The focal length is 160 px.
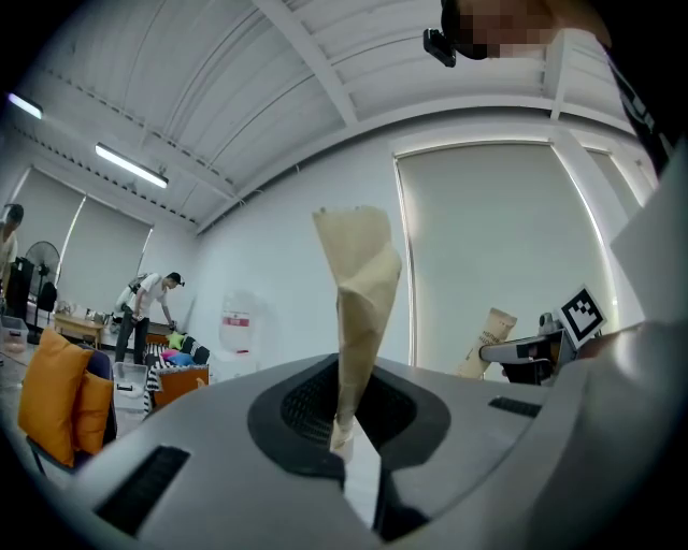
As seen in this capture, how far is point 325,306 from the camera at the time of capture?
3.229 ft

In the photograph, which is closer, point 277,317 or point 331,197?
point 277,317

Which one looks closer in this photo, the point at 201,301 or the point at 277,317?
the point at 277,317

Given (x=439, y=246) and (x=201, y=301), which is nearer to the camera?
(x=439, y=246)

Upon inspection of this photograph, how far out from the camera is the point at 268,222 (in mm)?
1650

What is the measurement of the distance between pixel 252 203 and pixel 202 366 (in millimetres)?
2220

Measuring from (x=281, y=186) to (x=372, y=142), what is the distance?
1.185 meters

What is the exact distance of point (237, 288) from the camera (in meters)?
1.576

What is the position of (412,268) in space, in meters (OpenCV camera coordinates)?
(0.432, -0.048, 0.980)

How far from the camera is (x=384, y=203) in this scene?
3.327ft

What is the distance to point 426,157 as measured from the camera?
1.177 metres

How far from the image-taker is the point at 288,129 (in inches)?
53.14

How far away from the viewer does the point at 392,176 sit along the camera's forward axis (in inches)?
41.47

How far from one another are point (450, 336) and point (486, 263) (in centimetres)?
48.5

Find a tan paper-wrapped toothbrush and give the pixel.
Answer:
(359,284)

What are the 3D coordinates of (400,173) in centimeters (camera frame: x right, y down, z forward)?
(49.8, -90.2, 125.2)

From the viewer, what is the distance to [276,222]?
5.107ft

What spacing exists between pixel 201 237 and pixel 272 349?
154.01 inches
